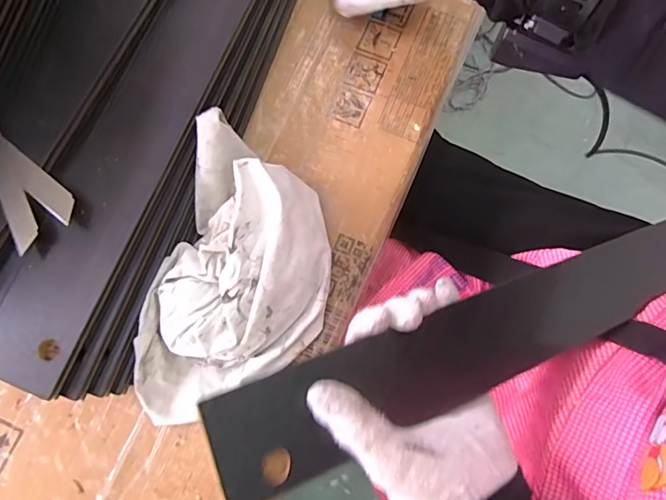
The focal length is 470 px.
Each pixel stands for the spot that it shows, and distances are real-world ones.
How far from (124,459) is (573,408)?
1.074 ft

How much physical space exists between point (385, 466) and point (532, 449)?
0.15m

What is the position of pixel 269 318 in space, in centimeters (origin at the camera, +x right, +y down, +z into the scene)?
(-4.6, 5.0, 34.2)

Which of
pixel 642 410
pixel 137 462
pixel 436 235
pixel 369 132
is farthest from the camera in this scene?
pixel 436 235

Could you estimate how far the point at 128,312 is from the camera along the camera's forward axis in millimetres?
340

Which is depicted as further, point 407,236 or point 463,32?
point 407,236

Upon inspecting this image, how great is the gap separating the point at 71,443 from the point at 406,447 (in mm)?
258

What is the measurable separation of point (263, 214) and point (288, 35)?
0.19 meters

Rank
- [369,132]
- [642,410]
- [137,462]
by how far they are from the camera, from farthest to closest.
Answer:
[369,132] → [137,462] → [642,410]

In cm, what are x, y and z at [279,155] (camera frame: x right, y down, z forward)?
(-4.7, -8.2, 40.8)

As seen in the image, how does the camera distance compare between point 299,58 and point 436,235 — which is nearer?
point 299,58

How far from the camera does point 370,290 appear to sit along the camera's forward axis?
475mm

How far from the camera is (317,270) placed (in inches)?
14.19

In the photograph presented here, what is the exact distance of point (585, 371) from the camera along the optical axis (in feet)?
1.14

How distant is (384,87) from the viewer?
415 mm

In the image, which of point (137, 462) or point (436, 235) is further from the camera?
point (436, 235)

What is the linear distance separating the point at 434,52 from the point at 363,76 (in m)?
0.07

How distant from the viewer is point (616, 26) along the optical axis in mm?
298

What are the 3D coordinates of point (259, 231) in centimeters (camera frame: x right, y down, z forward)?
(-5.3, -1.3, 34.0)

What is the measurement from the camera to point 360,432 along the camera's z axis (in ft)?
0.82

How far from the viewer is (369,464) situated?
0.26 m

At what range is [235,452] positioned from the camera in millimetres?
406

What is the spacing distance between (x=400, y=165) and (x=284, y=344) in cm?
17.8
